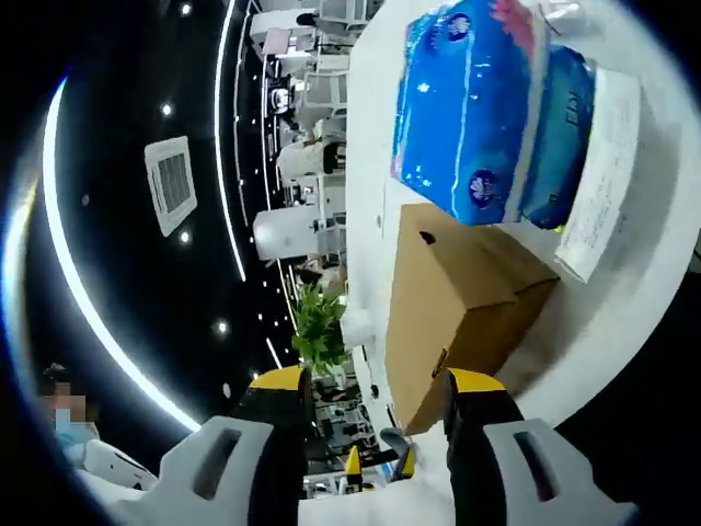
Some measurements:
- closer one (the point at (287, 249), the point at (336, 305)): point at (336, 305)
- the point at (541, 193) range from camera (meters): 0.1
- farther target (the point at (287, 239), the point at (366, 126)): point at (287, 239)
- the point at (319, 170) depth estimate (meters): 2.6
